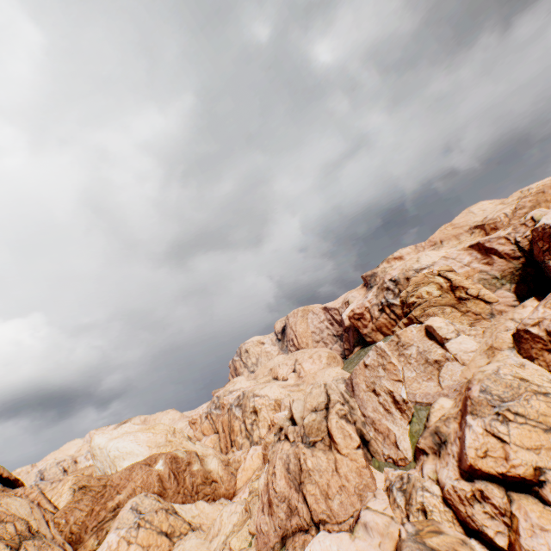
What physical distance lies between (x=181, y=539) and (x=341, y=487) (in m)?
27.0

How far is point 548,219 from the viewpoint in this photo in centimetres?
2009

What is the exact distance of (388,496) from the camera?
17922 mm

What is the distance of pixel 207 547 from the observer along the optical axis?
98.1 ft

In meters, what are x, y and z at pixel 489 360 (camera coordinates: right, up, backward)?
(15.20, -6.03, -19.58)

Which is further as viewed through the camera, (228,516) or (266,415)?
(266,415)

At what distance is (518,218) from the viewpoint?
2431 cm

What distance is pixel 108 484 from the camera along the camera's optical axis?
3962 cm

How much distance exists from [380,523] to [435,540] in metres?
3.64

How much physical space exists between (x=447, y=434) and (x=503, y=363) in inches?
225

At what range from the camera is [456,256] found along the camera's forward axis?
2811 cm

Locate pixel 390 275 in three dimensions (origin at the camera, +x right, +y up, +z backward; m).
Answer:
(32.64, -0.12, -78.25)

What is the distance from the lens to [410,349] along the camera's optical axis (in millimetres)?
24750

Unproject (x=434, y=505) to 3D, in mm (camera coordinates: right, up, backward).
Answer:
(8955, -12983, -15531)

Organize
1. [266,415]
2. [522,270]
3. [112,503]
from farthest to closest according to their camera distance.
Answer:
1. [266,415]
2. [112,503]
3. [522,270]

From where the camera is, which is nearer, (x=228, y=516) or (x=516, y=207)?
(x=516, y=207)

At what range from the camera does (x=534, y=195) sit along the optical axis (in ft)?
78.3

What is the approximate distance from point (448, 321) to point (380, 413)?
9.70 m

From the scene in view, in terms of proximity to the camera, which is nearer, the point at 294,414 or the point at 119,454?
the point at 294,414

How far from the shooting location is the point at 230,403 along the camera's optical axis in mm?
75125

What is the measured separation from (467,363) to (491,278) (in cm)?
900

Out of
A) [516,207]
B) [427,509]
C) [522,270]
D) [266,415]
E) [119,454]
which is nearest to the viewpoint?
[427,509]

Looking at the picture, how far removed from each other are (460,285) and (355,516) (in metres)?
20.6
